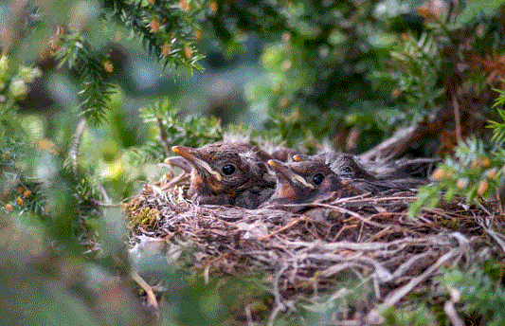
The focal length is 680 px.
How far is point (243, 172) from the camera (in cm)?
40.4
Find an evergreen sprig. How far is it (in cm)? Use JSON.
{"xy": [87, 75], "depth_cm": 33.7}
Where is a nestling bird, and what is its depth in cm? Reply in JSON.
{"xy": [375, 171], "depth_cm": 43.3}
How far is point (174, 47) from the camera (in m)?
0.340
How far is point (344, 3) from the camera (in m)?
0.500
